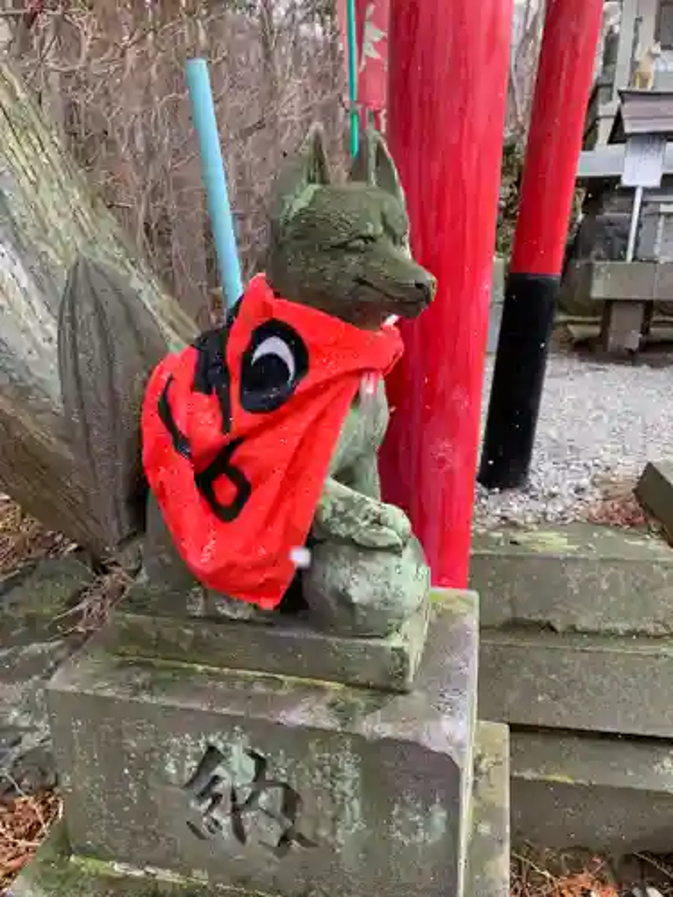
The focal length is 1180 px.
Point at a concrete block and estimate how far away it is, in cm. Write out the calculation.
Position in the image: (273, 648)
Edge pixels: (108, 630), (417, 659)
Size in pixels = sqrt((417 - 108)^2 + (659 - 630)^2) = 310 px
True size: about 42.6 cm
Depth = focal length * true size / size in pixels = 1180 * 42.6 / 310 = 162.2 cm
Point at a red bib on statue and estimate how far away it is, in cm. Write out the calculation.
Position in the image: (253, 436)
Edge pixels: (203, 583), (300, 307)
Size in pixels = sqrt((300 - 203)^2 + (583 - 307)^2) = 293 px
True size: about 37.1 cm
Depth = focal length * true size / size in pixels = 1180 * 37.1 / 293 = 149.4 cm
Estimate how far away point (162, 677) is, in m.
1.65
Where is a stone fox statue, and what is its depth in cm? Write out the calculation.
Position in the image: (261, 411)
Edge pixels: (221, 612), (314, 128)
Size in pixels = sqrt((314 - 221)^2 + (612 - 128)^2) = 493 px
True size: about 63.3 cm
Depth = focal length * true size / size in pixels = 1180 * 63.3 / 493 = 151.5 cm
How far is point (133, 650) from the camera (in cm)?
168.7
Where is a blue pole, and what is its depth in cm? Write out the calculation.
Position in the image: (214, 180)
Edge pixels: (194, 60), (234, 304)
Size in pixels = sqrt((234 - 194)^2 + (304 - 60)^2) = 247 px
True size: about 36.0 cm
Depth = focal length * true size / size in pixels = 1180 * 36.0 / 247 = 172.0 cm
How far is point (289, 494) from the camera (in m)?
1.49
